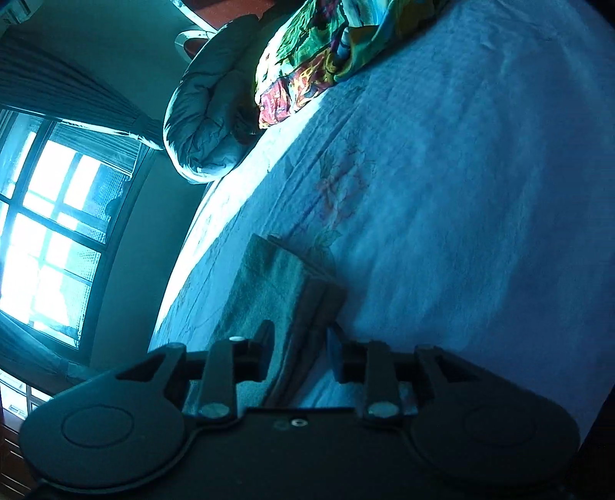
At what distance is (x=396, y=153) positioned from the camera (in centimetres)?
17.2

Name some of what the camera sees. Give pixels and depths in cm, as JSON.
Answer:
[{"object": "rolled duvet", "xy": [207, 119], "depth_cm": 65.4}, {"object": "bright patterned cloth", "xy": [318, 50], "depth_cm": 33.2}]

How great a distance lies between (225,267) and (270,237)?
0.148 m

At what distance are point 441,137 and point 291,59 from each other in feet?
1.224

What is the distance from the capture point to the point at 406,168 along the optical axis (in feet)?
0.511

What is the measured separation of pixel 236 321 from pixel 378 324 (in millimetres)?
142

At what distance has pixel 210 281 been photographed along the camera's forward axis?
46.7cm

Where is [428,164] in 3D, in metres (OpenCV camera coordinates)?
(0.070, -0.054, 0.140)

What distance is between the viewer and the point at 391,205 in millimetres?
157

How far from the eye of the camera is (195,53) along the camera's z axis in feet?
3.326

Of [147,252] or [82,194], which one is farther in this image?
[82,194]

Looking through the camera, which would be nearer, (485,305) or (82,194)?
(485,305)

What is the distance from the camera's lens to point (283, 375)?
0.533 feet

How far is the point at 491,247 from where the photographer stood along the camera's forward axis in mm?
96

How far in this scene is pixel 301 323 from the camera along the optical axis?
0.535 ft

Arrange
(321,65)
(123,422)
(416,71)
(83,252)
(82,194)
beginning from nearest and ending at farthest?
(123,422) < (416,71) < (321,65) < (83,252) < (82,194)

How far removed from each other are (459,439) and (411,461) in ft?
0.038

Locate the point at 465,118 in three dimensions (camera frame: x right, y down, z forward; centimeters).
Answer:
(9.0, -7.9, 12.4)
